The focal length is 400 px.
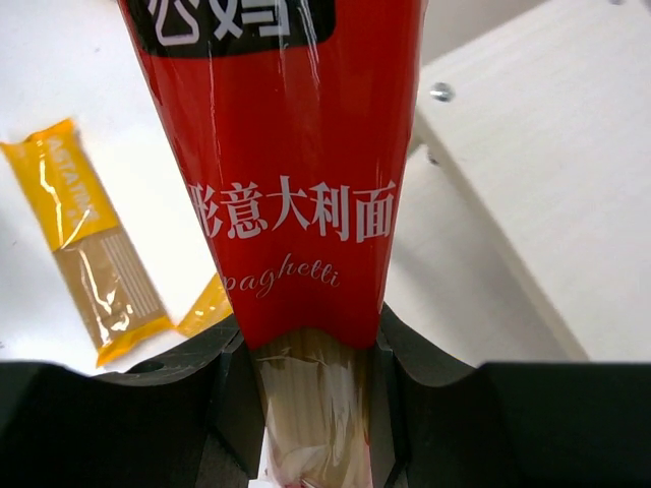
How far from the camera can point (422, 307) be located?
509mm

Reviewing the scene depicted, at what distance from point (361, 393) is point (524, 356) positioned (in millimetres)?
501

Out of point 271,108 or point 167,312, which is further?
point 167,312

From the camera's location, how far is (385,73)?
0.066 metres

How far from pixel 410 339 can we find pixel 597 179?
22.1 centimetres

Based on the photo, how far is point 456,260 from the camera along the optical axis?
1.748ft

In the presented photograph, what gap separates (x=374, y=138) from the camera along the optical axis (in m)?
0.071

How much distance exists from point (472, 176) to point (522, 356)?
39.8 cm

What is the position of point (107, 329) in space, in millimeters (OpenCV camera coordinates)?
(-271, 106, 472)

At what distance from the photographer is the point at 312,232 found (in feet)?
0.262

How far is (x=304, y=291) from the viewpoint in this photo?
0.296 feet

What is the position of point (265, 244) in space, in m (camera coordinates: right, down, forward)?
(-0.014, 0.001, 0.081)

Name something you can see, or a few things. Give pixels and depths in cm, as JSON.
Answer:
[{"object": "shelf", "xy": [529, 122], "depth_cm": 24.3}]

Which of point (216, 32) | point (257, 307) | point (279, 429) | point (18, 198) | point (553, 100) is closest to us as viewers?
point (216, 32)

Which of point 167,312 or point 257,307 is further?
point 167,312

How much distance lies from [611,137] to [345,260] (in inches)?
10.00

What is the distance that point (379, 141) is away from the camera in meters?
0.072

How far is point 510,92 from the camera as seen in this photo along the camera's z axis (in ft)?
0.801
